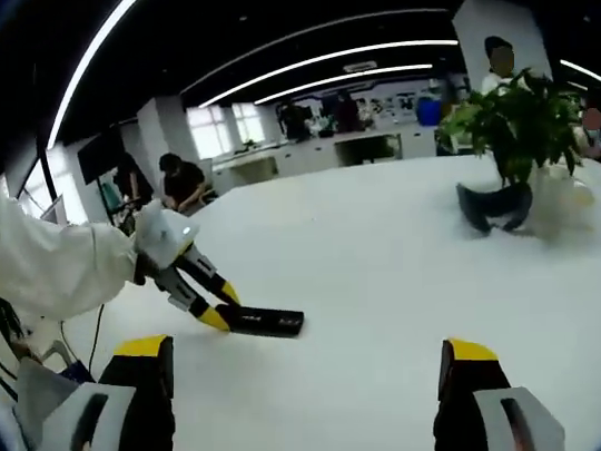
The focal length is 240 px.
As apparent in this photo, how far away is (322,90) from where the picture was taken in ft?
14.611

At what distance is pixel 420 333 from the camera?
0.763ft

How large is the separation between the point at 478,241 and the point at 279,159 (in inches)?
101.57

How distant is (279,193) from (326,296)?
66.7cm

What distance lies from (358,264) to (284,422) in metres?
0.281

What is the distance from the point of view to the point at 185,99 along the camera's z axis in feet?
11.578

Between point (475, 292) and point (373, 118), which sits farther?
point (373, 118)

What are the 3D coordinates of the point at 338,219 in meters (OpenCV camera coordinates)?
(0.095, -0.014, 0.578)

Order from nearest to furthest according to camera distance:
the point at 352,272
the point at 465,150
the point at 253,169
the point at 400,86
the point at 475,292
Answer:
the point at 475,292, the point at 352,272, the point at 465,150, the point at 253,169, the point at 400,86

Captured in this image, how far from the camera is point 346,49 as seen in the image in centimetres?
338.2

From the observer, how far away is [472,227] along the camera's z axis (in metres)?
0.382

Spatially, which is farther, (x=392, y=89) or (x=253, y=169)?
(x=392, y=89)

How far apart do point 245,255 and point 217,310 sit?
0.678ft

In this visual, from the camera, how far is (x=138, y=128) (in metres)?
3.271

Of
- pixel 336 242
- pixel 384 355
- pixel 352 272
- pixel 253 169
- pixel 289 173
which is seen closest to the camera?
pixel 384 355

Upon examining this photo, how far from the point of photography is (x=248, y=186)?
4.118 ft

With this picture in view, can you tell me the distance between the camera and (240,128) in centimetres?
489.2

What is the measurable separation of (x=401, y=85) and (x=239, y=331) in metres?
5.173

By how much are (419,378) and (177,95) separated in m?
4.443

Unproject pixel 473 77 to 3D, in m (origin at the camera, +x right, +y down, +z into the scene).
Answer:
(2.164, -1.877, 1.902)

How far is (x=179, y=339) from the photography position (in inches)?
12.50

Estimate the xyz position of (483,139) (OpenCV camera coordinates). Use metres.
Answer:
(0.385, -0.183, 0.360)

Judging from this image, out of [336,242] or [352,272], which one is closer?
[352,272]
